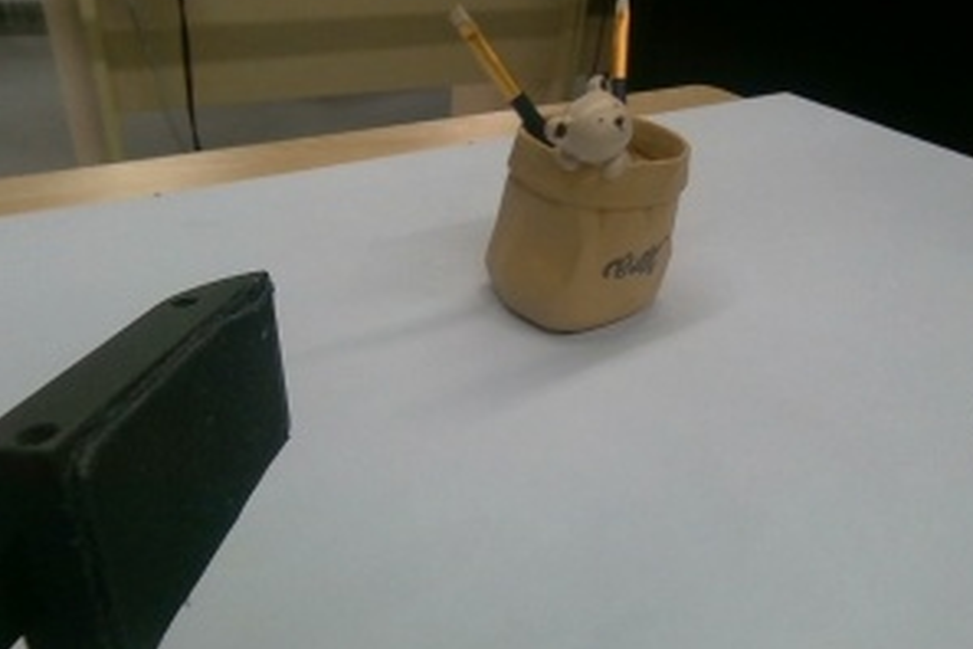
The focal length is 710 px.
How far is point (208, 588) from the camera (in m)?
0.184
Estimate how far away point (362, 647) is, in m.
0.177
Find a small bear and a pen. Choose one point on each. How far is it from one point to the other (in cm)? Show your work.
Small bear: pixel (591, 132), depth: about 25.7 cm
Pen: pixel (470, 34), depth: about 27.4 cm
Difference across the image: about 6.2 cm
Depth difference = 27.4 - 25.7 = 1.7 cm
Distance = sqrt(difference across the image^2 + depth difference^2) = sqrt(6.2^2 + 1.7^2) = 6.4 cm
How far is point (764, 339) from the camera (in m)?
0.325
